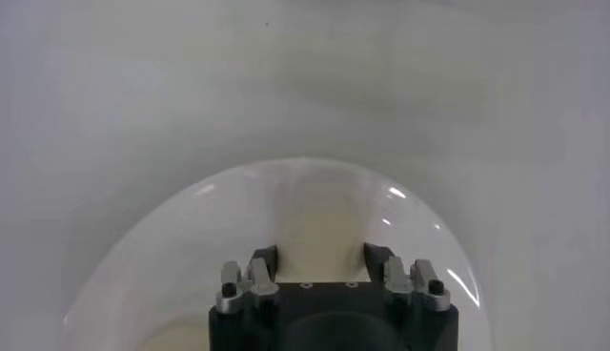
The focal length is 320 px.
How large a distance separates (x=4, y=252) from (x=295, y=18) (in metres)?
0.255

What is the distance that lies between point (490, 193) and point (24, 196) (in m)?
0.359

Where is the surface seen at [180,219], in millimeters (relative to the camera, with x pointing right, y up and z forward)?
(-83, -25, 206)

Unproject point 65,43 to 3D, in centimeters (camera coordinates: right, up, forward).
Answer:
(-16.1, 9.2, 20.7)

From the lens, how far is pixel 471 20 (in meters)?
0.285

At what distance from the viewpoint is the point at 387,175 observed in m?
0.260

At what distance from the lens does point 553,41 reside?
1.010 feet

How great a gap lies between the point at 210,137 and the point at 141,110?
4.9cm

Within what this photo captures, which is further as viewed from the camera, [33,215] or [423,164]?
[423,164]

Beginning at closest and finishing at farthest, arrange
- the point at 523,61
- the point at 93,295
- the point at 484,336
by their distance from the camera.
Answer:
the point at 93,295
the point at 484,336
the point at 523,61

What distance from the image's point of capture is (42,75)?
0.203m

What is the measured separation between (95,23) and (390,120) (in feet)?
0.743

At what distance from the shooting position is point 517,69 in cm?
29.6

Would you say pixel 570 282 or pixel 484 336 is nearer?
pixel 484 336

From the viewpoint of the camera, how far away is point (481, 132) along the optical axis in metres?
0.284

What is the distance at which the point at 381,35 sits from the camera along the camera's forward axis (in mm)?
262

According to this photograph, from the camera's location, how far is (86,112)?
0.209m

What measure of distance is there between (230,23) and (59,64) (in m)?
0.117

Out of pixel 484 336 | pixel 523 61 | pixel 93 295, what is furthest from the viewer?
pixel 523 61

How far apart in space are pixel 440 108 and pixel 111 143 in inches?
10.28

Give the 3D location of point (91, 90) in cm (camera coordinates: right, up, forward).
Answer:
(-14.6, 6.1, 21.0)

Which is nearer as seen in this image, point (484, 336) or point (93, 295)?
point (93, 295)

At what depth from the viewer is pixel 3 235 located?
0.196 metres
